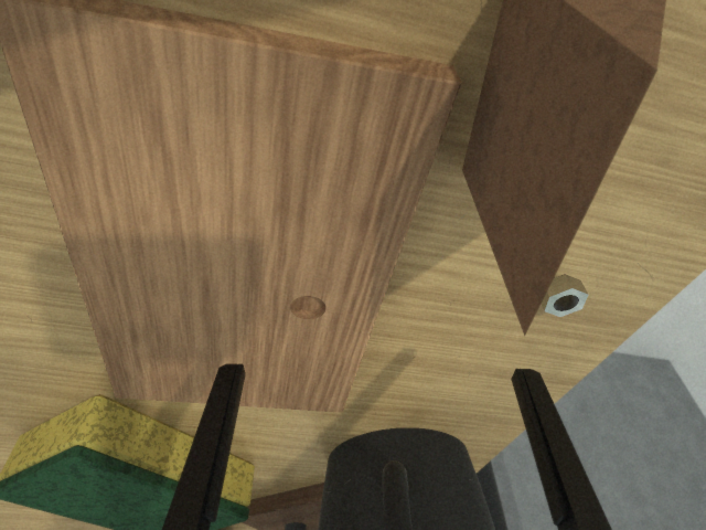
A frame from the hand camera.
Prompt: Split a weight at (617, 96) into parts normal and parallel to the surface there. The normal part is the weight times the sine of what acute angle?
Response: about 0 deg

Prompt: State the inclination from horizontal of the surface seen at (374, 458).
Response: about 81 deg

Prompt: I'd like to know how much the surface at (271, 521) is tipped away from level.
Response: about 0 deg

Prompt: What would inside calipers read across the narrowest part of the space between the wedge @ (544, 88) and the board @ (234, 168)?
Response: about 0.8cm

